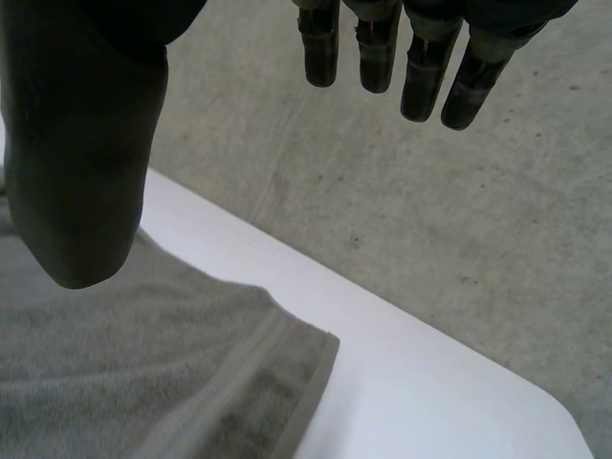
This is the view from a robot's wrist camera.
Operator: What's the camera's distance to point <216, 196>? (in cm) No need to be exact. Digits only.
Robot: 80
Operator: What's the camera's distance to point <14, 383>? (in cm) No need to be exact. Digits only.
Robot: 28
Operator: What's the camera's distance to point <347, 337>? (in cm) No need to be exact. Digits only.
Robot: 55
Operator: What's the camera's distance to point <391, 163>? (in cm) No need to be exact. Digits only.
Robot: 67
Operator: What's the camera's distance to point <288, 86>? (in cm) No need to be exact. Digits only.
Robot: 71
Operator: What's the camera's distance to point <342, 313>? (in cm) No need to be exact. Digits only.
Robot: 61
